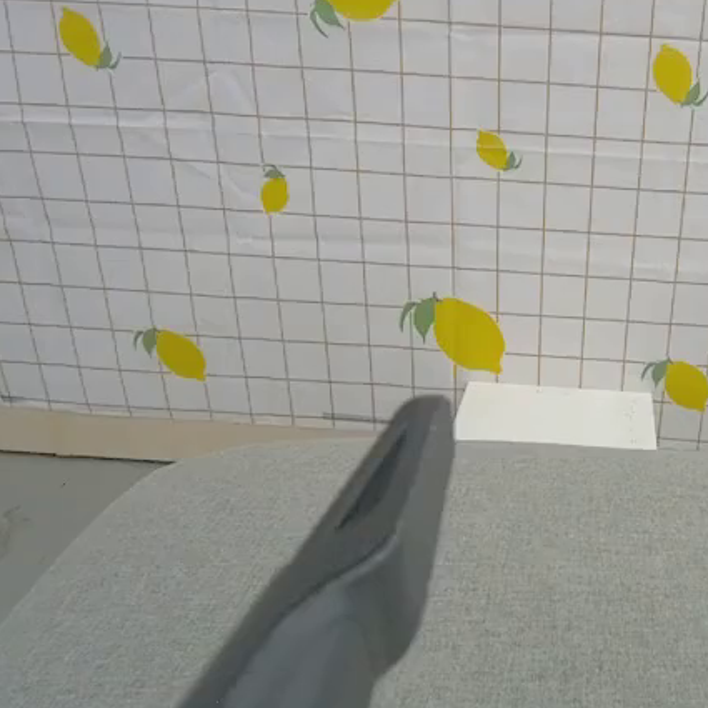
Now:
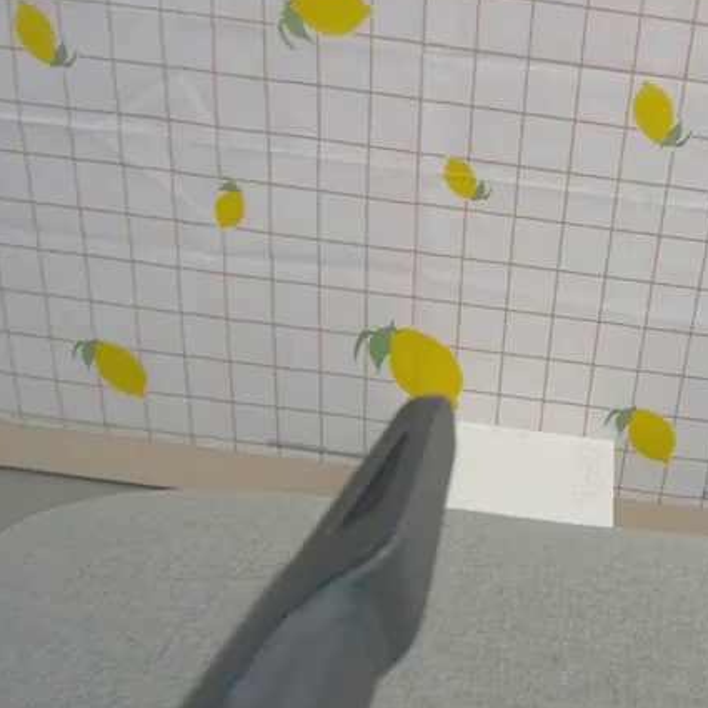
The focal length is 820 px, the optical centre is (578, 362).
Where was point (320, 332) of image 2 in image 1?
[367, 307]
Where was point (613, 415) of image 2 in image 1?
[649, 368]
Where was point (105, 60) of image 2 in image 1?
[148, 60]
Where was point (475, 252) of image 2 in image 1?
[510, 220]
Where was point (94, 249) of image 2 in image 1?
[147, 241]
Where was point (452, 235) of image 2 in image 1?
[487, 206]
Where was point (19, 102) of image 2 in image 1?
[68, 106]
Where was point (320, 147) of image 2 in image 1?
[357, 129]
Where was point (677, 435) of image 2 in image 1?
out of view
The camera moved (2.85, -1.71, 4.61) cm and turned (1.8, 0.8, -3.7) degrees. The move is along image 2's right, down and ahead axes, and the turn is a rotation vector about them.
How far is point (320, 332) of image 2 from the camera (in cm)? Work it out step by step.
Same point in image 1: (367, 307)
Lens distortion: small
Without the rotation = (367, 307) rotated by (-1.8, -0.8, 3.7) degrees = (358, 319)
Parallax in x = 358 - 320 = 38 px
Pixels from centre = 358 - 578 = -220 px
Depth = (focal length * move right - pixels from centre * move ahead) / parallax = (820 * 2.85 - (-220) * 4.61) / 38 = (2337 - (-1014.2)) / 38 = 3351.2 / 38 = 88.2 cm
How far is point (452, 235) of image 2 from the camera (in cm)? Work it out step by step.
Same point in image 1: (487, 206)
Lens distortion: small
Without the rotation = (487, 206) rotated by (-1.8, -0.8, 3.7) degrees = (485, 226)
Parallax in x = 485 - 452 = 33 px
Pixels from centre = 485 - 578 = -93 px
Depth = (focal length * move right - pixels from centre * move ahead) / parallax = (820 * 2.85 - (-93) * 4.61) / 33 = (2337 - (-428.73)) / 33 = 2765.73 / 33 = 83.8 cm
